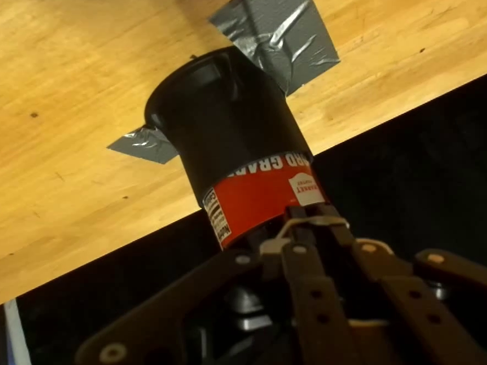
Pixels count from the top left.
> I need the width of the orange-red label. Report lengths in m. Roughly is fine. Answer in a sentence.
The width across the orange-red label works out to 0.03 m.
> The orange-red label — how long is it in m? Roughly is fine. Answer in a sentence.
The true length of the orange-red label, not its pixel size, is 0.07 m.
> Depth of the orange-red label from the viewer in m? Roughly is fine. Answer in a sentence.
The distance from the camera to the orange-red label is 0.23 m.
